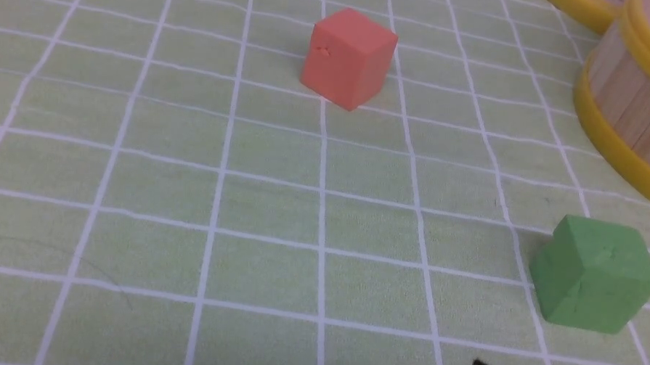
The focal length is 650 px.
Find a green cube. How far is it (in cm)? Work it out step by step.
Location: (594, 273)
Edges: (584, 329), (605, 221)
Size in the image = √((605 − 584)² + (329 − 221)²) = 110 px
Actual size ≈ 4.7 cm
Depth = focal length × actual size ÷ size in the image = 650 × 4.7 ÷ 110 = 27.8 cm
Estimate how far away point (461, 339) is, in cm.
26.8
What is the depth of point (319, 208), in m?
0.30
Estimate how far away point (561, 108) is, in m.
0.42
